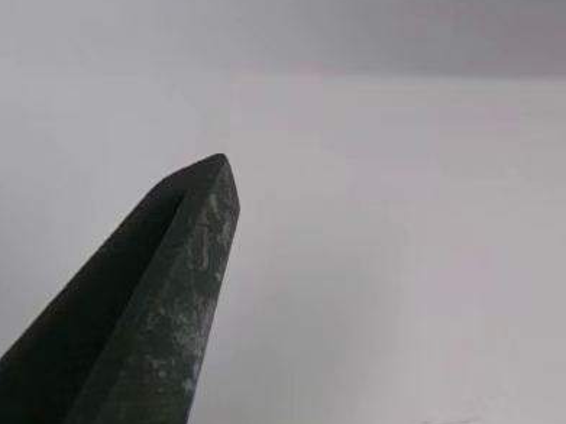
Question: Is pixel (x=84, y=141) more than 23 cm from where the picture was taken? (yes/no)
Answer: yes

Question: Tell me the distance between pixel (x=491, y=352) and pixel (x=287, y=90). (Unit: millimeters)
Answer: approximately 122 mm

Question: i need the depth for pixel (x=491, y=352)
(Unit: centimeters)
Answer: approximately 29.6 cm

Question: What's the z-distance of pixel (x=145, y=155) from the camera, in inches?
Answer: approximately 13.5 in

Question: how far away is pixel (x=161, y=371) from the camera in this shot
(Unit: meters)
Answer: approximately 0.102 m

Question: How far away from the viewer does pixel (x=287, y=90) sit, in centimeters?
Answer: approximately 34.8 cm

